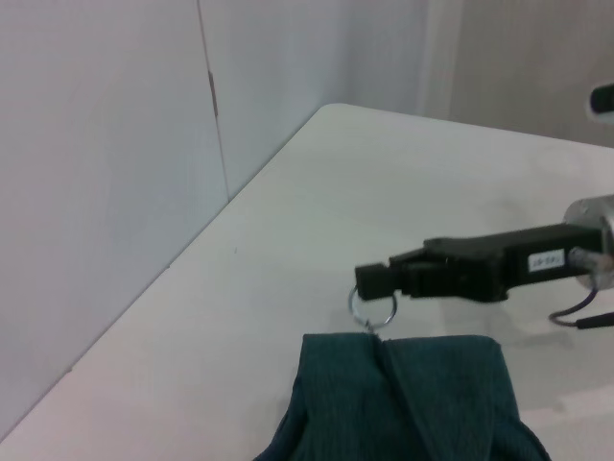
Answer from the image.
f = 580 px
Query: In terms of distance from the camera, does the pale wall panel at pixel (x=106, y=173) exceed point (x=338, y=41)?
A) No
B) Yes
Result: A
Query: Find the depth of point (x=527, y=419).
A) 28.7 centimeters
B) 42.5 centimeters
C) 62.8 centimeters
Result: B
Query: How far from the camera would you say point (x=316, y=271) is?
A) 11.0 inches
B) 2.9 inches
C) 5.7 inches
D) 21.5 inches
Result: D
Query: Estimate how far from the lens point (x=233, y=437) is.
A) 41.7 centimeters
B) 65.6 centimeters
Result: A
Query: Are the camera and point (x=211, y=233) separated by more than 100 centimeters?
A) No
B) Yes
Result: A
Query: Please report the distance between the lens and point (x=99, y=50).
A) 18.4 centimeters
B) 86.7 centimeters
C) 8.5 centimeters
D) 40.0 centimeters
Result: D
